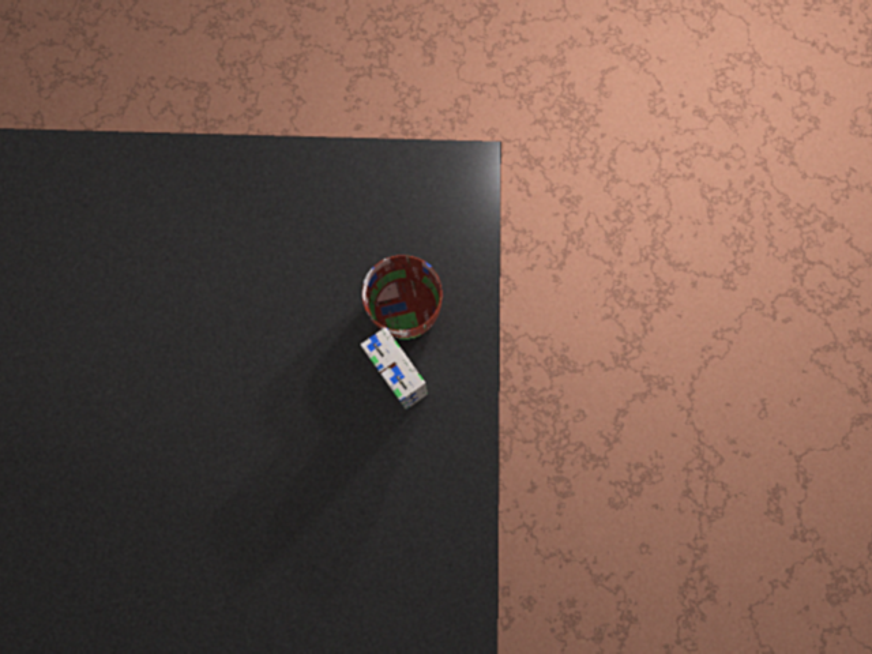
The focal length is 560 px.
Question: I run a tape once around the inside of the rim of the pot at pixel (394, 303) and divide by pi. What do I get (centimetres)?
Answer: 12.6

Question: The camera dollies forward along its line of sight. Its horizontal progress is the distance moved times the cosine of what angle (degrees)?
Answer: 77

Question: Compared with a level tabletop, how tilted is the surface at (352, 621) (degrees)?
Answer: 0

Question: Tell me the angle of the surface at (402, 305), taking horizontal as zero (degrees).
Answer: 0

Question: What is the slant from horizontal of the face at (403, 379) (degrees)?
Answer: 0

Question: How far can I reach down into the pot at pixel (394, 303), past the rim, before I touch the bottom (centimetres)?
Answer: 9.5

